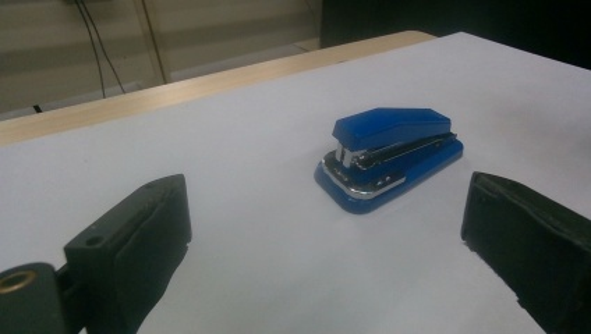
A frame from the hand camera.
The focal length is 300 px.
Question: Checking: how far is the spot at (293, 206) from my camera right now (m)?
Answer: 0.221 m

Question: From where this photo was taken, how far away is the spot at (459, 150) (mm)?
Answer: 261 mm

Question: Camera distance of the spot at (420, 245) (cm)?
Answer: 19.7 cm

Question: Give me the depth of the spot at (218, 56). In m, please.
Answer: 1.478 m

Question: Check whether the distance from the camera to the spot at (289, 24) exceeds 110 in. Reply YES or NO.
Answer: NO

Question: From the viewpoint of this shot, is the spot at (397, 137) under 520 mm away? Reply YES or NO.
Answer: YES

